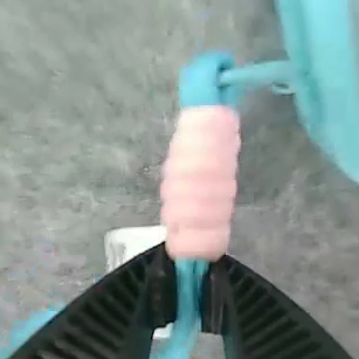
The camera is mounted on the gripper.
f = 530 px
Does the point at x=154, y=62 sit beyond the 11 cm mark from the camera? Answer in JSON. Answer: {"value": true}
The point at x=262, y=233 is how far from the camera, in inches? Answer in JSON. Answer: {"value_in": 7.0}
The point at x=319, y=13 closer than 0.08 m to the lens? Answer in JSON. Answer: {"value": false}
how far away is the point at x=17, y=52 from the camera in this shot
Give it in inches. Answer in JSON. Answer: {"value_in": 6.4}
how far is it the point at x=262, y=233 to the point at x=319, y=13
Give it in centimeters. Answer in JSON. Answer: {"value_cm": 7.4}
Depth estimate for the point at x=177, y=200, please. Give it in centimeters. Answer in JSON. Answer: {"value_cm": 12.9}
